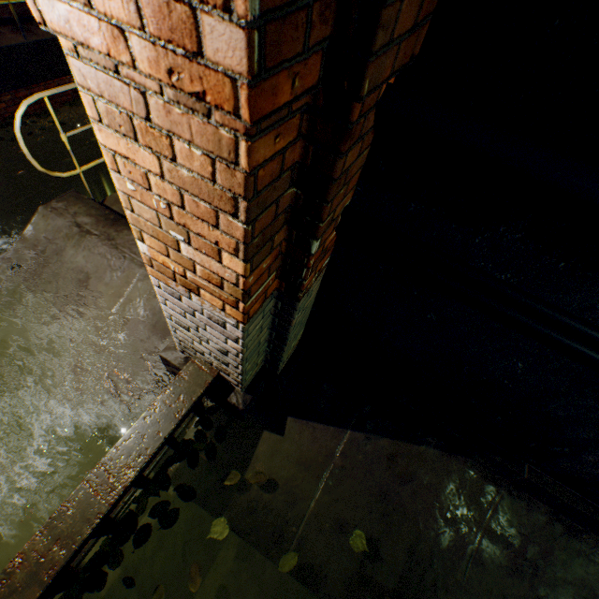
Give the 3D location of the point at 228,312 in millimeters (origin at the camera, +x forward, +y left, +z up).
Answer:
(1507, 356, -64)

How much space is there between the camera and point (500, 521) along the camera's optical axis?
238cm

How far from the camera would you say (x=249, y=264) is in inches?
45.6

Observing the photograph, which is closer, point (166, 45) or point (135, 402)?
point (166, 45)

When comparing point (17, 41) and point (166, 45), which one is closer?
point (166, 45)

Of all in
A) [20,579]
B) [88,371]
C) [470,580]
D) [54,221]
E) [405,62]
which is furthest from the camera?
[54,221]

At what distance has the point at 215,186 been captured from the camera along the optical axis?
0.93 m

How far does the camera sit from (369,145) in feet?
3.99

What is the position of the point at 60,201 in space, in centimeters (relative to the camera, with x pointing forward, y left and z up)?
(336, 269, 110)

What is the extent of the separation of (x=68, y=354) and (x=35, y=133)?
707 centimetres

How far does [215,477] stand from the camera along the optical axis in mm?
2428

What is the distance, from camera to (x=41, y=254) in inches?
125

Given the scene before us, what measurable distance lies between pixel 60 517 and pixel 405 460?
2392mm

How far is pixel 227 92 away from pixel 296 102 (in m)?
0.20

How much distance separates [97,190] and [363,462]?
33.3 feet

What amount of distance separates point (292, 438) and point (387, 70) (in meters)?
2.57

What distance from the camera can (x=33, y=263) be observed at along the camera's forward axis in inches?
124

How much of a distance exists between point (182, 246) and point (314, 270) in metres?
0.65

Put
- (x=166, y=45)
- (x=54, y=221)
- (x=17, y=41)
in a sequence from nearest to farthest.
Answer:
(x=166, y=45) < (x=54, y=221) < (x=17, y=41)

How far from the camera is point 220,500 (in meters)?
2.35

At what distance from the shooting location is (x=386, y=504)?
245cm

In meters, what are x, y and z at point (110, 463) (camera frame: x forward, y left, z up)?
(1.87, 1.18, -1.03)
